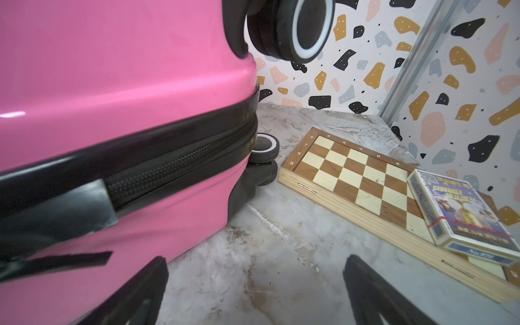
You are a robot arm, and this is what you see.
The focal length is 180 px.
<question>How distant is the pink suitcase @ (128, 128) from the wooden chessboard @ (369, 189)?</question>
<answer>24.5 cm</answer>
